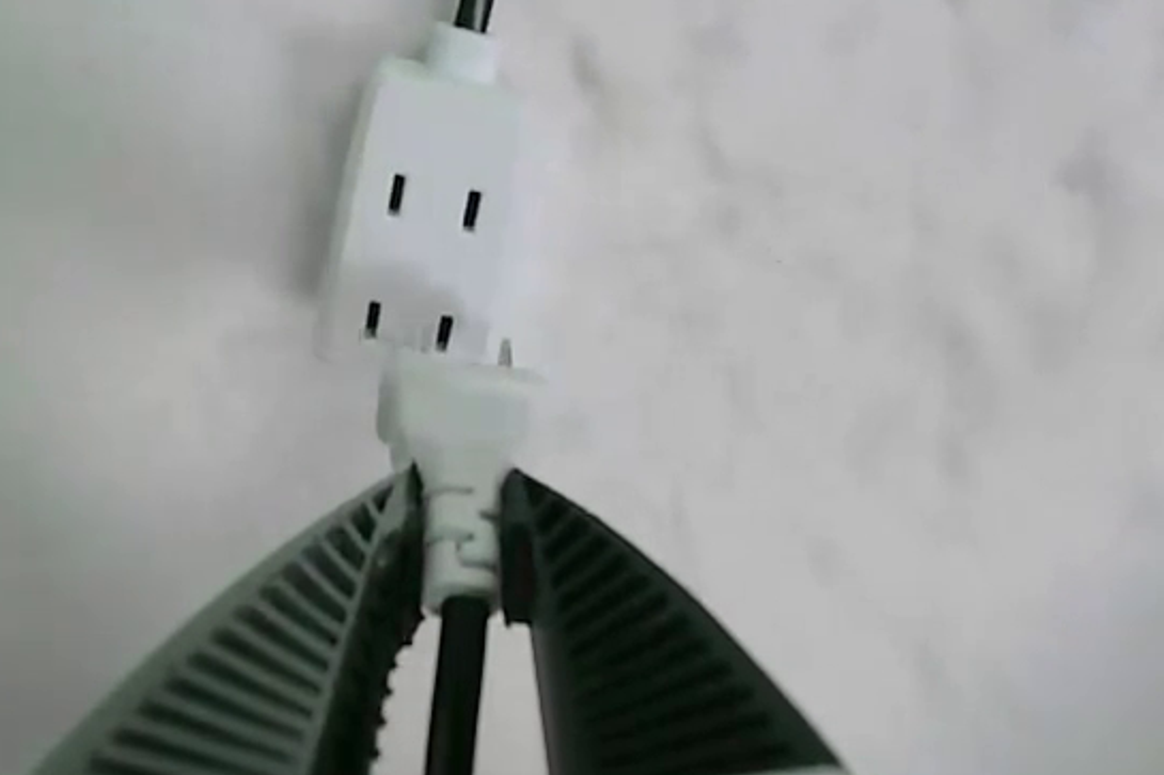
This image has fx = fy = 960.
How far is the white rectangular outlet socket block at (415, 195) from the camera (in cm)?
16.5
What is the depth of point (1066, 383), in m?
0.182
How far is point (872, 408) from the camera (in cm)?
18.4
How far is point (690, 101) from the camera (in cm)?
16.0
